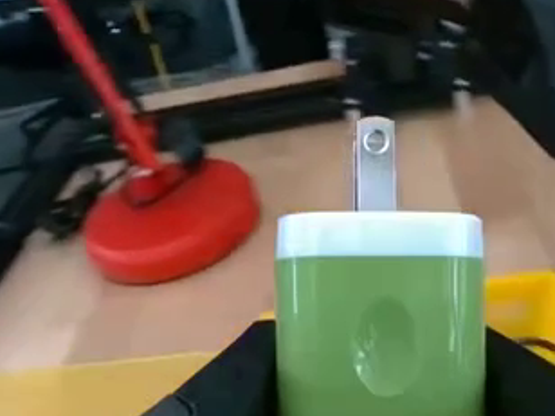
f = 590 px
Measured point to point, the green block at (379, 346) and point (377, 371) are 0.3 centimeters apart.
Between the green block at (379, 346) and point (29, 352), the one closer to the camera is the green block at (379, 346).
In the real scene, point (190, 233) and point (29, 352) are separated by 14.0 centimeters, point to point.
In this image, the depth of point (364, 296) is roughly 7.6 centimeters.
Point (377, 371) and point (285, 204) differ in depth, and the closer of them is point (377, 371).
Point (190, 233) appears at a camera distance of 44.8 centimeters.
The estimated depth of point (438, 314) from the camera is 7.5 centimeters.
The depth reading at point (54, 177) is 62.2 centimeters.
